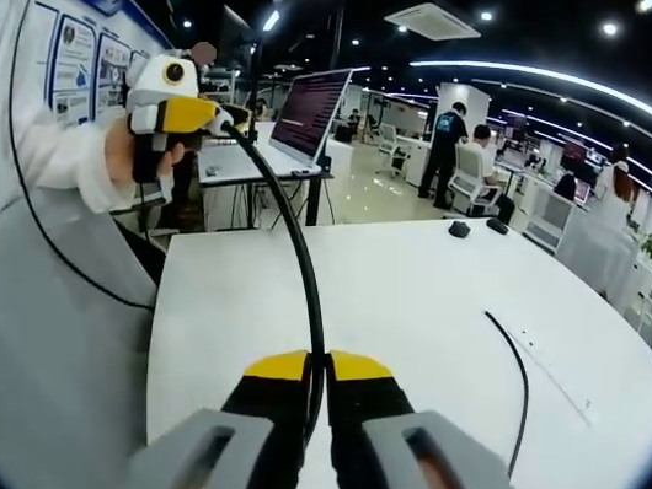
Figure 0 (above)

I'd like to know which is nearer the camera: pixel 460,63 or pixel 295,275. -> pixel 295,275
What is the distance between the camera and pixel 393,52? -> 3.96m
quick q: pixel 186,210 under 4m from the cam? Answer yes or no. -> yes
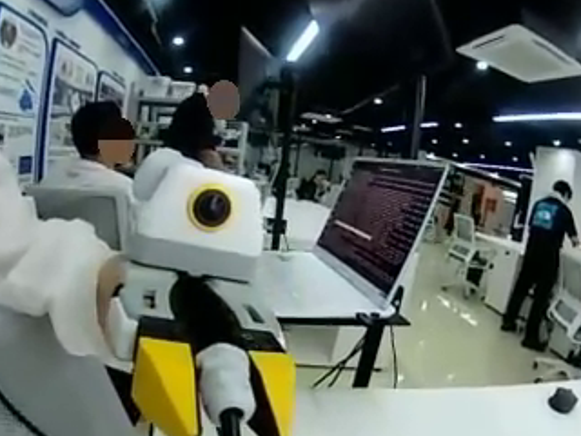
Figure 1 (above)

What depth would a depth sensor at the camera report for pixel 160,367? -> 0.13m
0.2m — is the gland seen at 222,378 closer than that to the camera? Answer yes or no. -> yes
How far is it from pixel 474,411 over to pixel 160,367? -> 0.64m
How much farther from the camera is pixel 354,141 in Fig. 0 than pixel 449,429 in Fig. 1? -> 4.74m
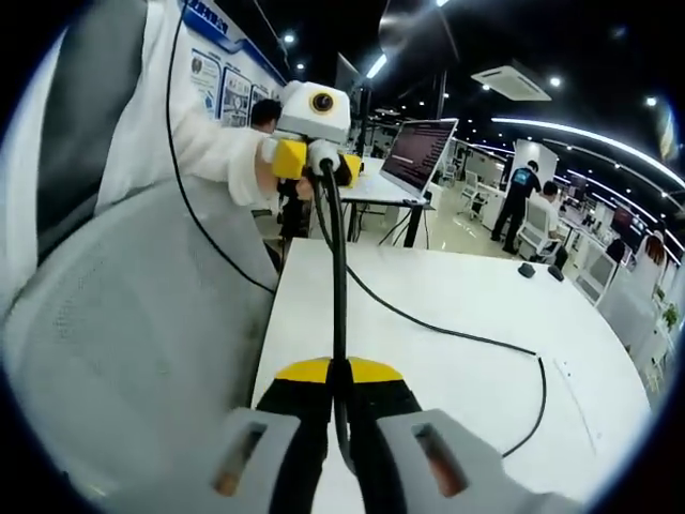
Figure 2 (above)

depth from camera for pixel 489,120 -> 3.88m
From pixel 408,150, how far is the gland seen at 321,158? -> 0.64m
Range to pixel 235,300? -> 0.31m
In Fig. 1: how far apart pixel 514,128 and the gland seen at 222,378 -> 6.30m
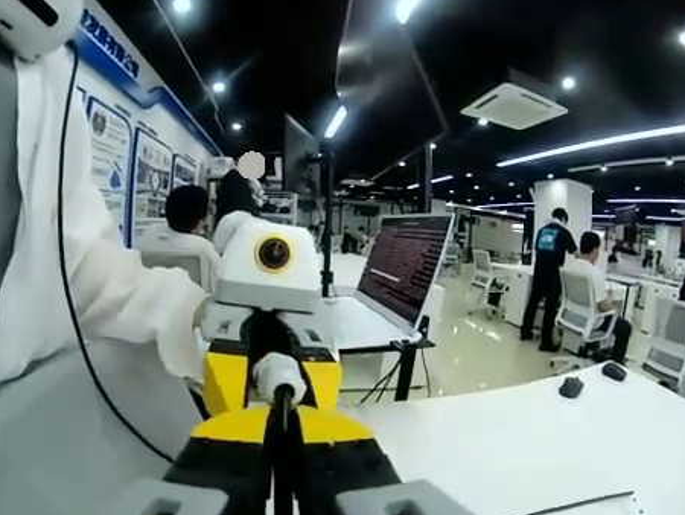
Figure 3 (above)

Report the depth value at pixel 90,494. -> 0.15m
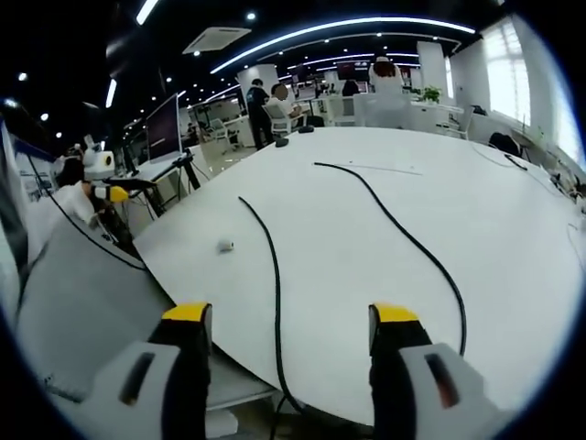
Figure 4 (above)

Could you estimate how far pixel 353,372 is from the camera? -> 0.16m
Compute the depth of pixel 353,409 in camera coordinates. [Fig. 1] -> 0.54m
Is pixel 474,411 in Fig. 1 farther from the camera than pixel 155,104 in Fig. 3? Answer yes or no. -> no
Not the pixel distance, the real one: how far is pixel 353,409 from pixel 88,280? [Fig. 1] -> 0.45m
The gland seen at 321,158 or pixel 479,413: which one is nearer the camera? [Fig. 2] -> the gland seen at 321,158
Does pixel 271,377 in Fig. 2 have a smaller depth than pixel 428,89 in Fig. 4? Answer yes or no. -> yes
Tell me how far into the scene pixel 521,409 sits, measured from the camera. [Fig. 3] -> 0.57m
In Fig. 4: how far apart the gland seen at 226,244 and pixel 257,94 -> 3.46m
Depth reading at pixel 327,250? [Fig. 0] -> 0.56m
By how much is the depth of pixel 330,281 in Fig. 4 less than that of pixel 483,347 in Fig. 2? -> 0.06m
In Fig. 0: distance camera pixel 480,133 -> 2.22m
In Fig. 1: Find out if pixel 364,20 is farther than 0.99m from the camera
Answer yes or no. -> no
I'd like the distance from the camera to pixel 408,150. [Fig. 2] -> 0.66m
